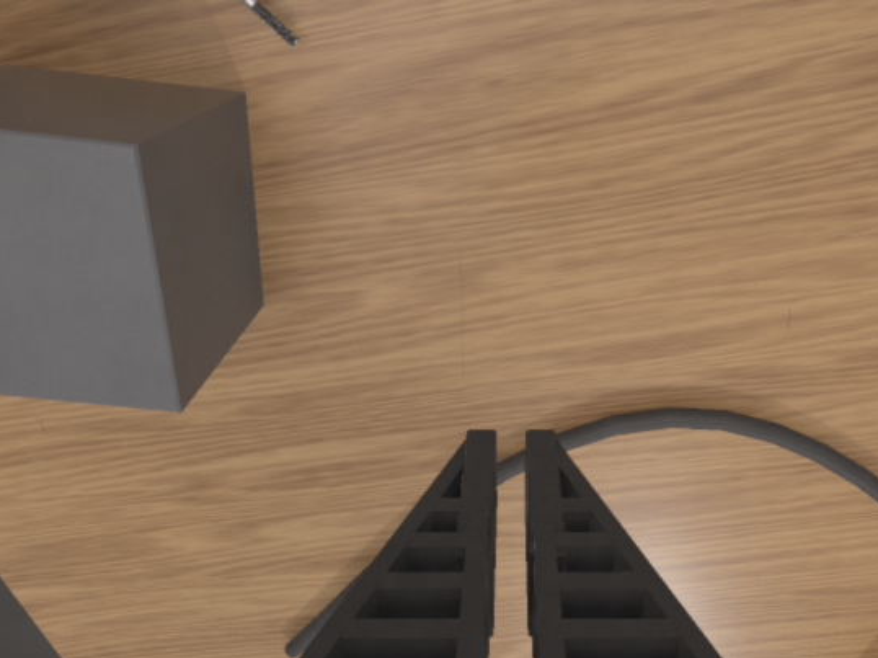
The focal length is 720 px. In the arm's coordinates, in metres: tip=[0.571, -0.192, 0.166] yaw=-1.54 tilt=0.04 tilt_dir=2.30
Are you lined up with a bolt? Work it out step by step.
Bolt: at (273, 22)
Going straight down, the gripper lands at: (520, 261)
Gap right in the image ≈ -0.060 m
Gap up in the image ≈ 0.062 m
Image right, in the arm's axes = (cos(yaw), sin(yaw)) = (cos(-1.54), sin(-1.54)) = (0.031, -1.000)
Image up, in the arm's axes = (-sin(yaw), cos(yaw)) = (1.000, 0.031)
Move = gap right × image right + gap up × image up = -0.060 × (0.031, -1.000) + 0.062 × (1.000, 0.031) = (0.060, 0.062) m
Goal = tip + move = (0.571, -0.192) + (0.060, 0.062) = (0.631, -0.130) m
Distance to move = √(0.060² + 0.062²) = 0.086 m
Lined up (within 0.02 m)? 0.086 ≥ 0.02, so no
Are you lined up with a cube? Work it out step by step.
Cube: at (121, 237)
Going straight down, the gripper lands at: (520, 261)
Gap right in the image ≈ -0.079 m
Gap up in the image ≈ 0.027 m
Image right, in the arm's axes = (cos(yaw), sin(yaw)) = (cos(-1.54), sin(-1.54)) = (0.031, -1.000)
Image up, in the arm's axes = (-sin(yaw), cos(yaw)) = (1.000, 0.031)
Move = gap right × image right + gap up × image up = -0.079 × (0.031, -1.000) + 0.027 × (1.000, 0.031) = (0.025, 0.080) m
Goal = tip + move = (0.571, -0.192) + (0.025, 0.080) = (0.596, -0.112) m
Distance to move = √(0.025² + 0.080²) = 0.084 m
Lined up (within 0.02 m)? 0.084 ≥ 0.02, so no
